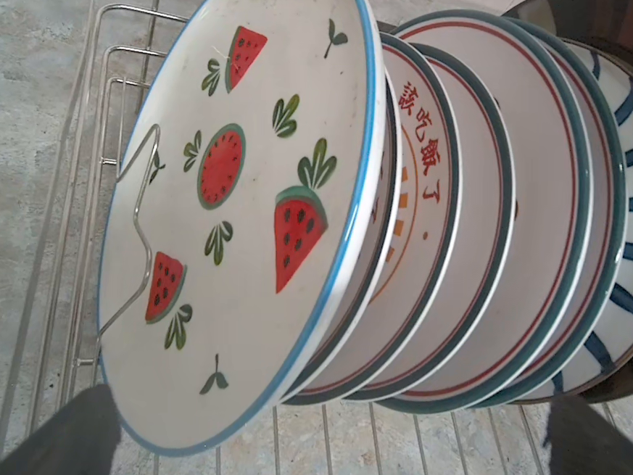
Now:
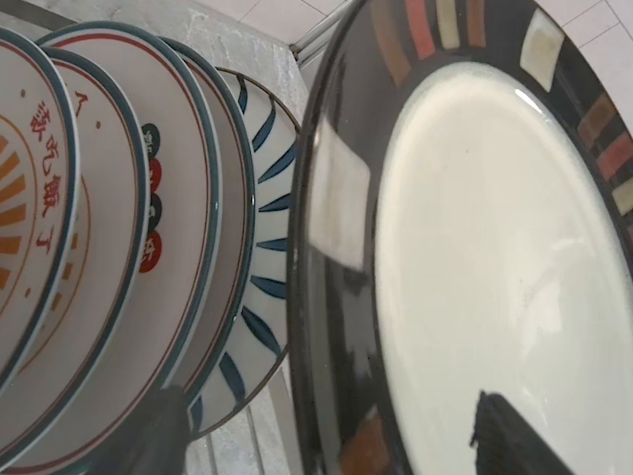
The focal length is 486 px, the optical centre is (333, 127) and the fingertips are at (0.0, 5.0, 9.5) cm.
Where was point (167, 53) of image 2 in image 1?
[506, 26]
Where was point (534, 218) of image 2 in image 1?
out of view
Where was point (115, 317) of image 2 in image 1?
[499, 259]
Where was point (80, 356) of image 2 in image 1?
[477, 289]
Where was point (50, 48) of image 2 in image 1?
[399, 41]
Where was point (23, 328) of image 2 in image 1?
[431, 265]
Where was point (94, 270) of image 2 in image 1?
[476, 216]
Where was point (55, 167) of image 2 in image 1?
[430, 133]
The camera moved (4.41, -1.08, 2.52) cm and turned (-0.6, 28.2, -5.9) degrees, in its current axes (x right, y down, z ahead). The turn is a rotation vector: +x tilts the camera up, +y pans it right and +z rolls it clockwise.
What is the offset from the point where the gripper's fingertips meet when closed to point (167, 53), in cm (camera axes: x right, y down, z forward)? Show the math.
In image 1: (506, 26)
Lens distortion: small
With the camera's turn undone = (506, 26) rotated by (0.6, -28.2, 5.9) degrees = (269, 31)
Parallax in x = 269 - 167 = 102 px
Pixels from centre = 269 - 333 = -64 px
Depth = (focal length × move right - pixels from centre × move ahead) / parallax = (486 × 4.41 - (-64) × 2.52) / 102 = (2143.26 - (-161.28)) / 102 = 2304.54 / 102 = 22.6 cm
Right of the camera ≈ -7.7 cm
Down from the camera ≈ -3.2 cm
From the fingertips = (right, down, depth) - fingertips = (-7.7, -3.2, 22.6) - (0.0, 5.0, 9.5) = (-7.7, -8.2, 13.1) cm
Between the fingers? no
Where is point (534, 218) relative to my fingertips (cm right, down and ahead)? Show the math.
In image 1: out of view, so can't triangulate
Depth by eye ≈ 18.2 cm
Right of the camera ≈ 7.5 cm
Down from the camera ≈ 3.2 cm
From the fingertips = (right, down, depth) - fingertips = (7.5, 3.2, 18.2) - (0.0, 5.0, 9.5) = (7.5, -1.8, 8.7) cm
Between the fingers? no
